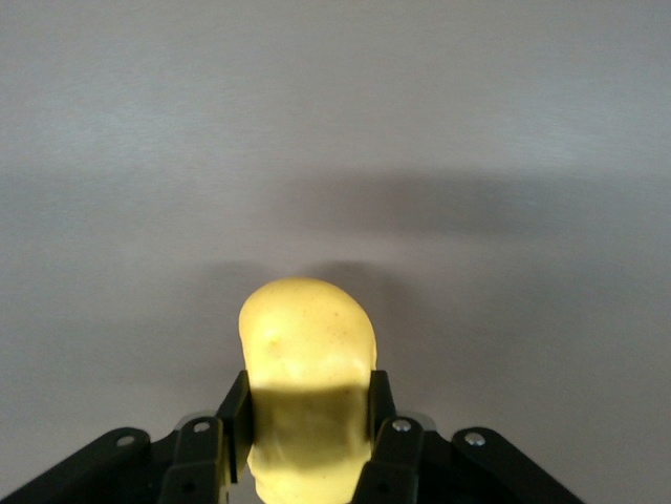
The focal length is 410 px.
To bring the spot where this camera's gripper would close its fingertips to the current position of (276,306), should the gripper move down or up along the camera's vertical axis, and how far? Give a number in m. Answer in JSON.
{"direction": "up", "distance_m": 0.044}

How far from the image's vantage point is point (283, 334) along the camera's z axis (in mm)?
141

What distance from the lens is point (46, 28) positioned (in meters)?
0.176

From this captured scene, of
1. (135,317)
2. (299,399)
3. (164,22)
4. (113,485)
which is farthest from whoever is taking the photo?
(135,317)

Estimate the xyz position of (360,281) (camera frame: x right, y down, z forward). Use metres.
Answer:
(0.010, 0.012, 0.200)

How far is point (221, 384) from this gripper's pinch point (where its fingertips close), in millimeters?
67

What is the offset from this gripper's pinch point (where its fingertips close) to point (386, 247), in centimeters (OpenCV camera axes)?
(3.3, -6.7, 3.3)

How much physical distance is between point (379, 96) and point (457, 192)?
0.058 meters

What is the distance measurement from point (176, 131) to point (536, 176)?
0.556 feet

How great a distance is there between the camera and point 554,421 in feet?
0.708

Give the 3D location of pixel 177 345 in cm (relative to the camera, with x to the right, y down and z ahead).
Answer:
(-8.1, 4.5, 20.5)

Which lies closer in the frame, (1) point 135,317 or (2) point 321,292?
(2) point 321,292

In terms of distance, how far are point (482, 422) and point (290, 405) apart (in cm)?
12.6

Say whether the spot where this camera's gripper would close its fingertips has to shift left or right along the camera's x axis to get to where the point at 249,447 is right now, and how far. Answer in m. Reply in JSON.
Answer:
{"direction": "left", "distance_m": 0.021}

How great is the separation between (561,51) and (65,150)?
23.1 cm

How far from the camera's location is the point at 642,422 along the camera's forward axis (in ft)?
0.711

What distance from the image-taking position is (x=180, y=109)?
0.603 ft

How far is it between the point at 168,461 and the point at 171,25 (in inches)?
6.81

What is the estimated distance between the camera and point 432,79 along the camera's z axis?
0.601ft

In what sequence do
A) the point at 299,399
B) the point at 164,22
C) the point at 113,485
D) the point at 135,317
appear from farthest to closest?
the point at 135,317, the point at 164,22, the point at 299,399, the point at 113,485

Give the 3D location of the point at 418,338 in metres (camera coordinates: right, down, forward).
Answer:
(0.041, 0.042, 0.206)

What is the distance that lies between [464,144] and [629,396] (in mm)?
160

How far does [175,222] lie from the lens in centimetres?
19.3

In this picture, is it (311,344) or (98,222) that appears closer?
(311,344)

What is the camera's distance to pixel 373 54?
0.593ft

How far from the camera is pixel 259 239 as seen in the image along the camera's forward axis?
196mm
